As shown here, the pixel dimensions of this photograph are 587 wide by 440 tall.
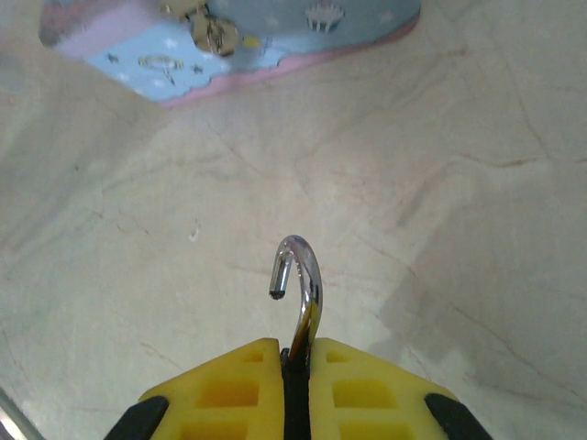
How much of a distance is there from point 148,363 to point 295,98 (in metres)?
0.170

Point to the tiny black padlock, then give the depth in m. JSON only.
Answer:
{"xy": [313, 292], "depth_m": 0.084}

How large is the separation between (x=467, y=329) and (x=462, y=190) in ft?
0.178

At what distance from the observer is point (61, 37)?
162 mm

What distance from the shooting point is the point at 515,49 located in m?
0.144

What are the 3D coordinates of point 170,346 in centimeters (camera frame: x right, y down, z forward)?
(-7.0, 7.0, 19.9)

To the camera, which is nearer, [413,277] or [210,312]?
[413,277]

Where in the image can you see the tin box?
(275, 36)

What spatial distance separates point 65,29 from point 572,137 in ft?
0.706

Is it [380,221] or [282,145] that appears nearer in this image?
[380,221]

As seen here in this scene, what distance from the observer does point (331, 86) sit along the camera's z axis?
18.1 centimetres

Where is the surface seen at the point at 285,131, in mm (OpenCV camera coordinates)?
(-5, -46, 189)

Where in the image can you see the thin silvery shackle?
(298, 247)

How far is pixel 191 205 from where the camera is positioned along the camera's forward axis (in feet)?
0.690

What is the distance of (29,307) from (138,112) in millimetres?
169

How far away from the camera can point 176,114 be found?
23.1 cm

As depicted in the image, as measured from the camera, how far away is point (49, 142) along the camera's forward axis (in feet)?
0.977

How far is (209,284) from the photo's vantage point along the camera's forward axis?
19.4 centimetres

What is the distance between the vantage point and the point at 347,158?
0.170 metres

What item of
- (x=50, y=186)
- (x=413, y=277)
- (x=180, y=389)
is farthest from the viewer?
(x=50, y=186)
